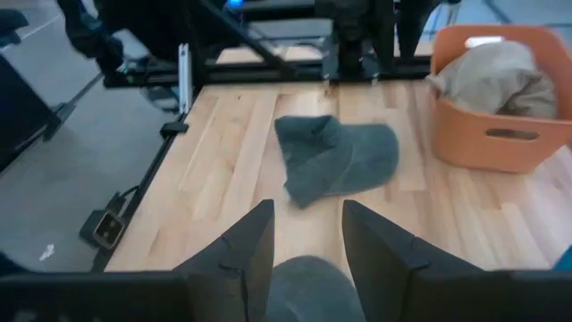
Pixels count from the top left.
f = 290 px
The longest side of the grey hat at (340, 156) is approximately 18.6 cm.
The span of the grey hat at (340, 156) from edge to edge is 12.7 cm.
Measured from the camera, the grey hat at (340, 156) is 44.7 cm away.
